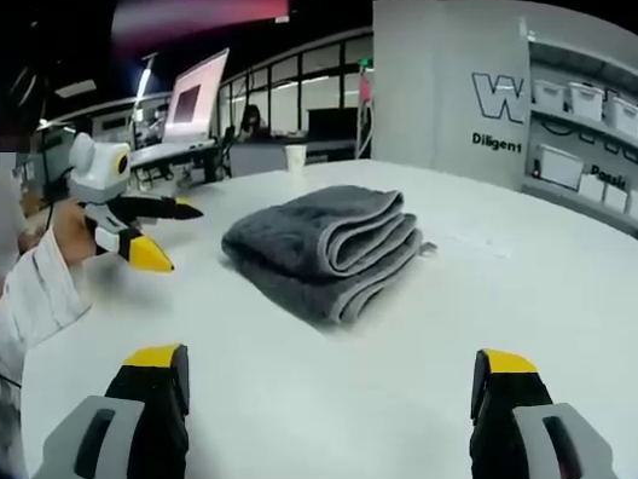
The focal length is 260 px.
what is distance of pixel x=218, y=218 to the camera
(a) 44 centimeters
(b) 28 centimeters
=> a
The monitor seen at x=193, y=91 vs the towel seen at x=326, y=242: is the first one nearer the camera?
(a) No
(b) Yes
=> a
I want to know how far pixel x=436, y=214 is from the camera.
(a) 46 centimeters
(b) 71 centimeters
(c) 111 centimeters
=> a
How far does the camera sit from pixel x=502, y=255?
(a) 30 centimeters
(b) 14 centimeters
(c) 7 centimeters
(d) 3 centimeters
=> a
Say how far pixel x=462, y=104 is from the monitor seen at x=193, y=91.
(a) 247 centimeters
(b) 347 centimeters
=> a
